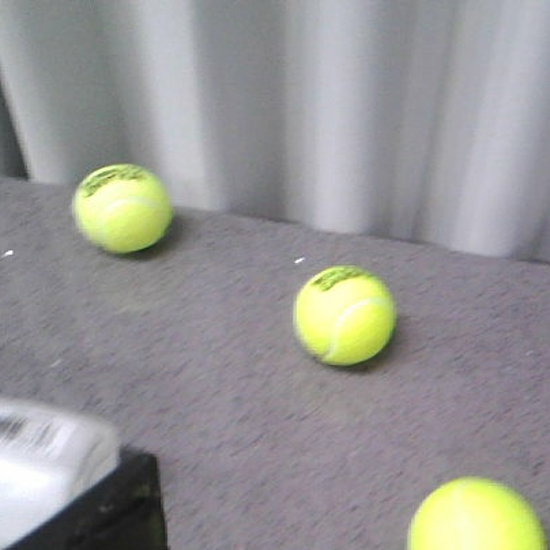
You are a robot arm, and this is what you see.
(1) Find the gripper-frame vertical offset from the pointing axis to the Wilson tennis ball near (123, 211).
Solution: down: 3.5 cm
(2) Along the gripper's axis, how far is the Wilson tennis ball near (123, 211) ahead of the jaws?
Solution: 39.2 cm
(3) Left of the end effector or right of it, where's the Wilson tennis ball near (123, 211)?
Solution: left
